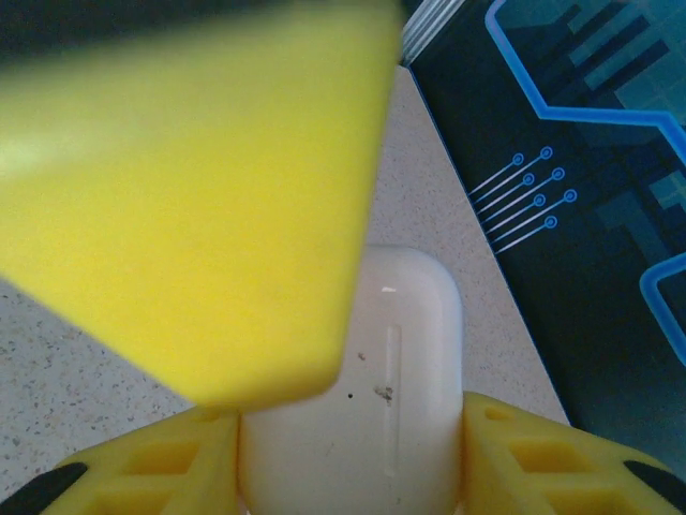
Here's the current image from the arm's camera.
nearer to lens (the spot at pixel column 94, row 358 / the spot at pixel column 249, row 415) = spot at pixel column 249, row 415
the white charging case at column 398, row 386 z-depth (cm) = 7.6
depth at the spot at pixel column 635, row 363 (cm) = 51.0
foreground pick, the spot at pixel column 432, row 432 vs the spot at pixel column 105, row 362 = spot at pixel column 432, row 432
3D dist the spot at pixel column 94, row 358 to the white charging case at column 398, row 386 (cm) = 26.9
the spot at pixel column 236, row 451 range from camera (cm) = 8.1
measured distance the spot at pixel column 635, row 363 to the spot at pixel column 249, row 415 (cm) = 57.8
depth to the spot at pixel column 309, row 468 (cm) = 7.5
